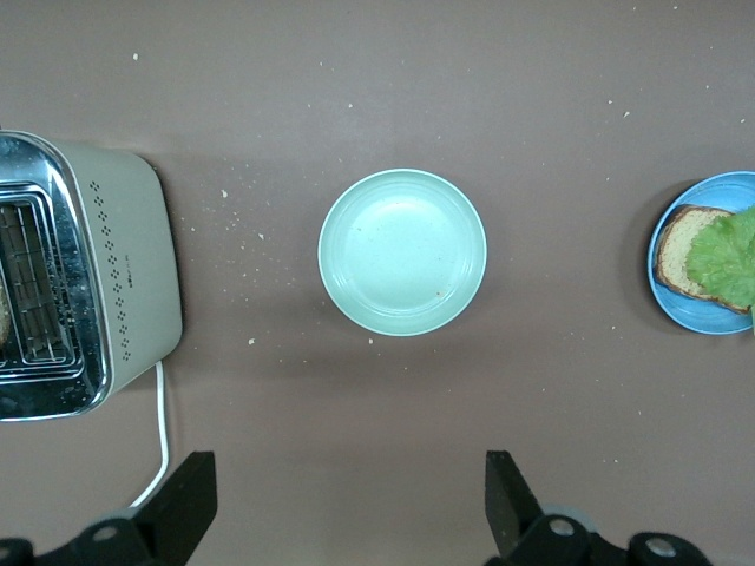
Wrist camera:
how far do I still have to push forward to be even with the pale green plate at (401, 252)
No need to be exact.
399 mm

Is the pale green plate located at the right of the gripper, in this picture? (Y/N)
Y

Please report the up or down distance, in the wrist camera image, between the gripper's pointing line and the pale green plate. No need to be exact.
70 mm up

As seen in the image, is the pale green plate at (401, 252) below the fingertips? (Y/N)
N

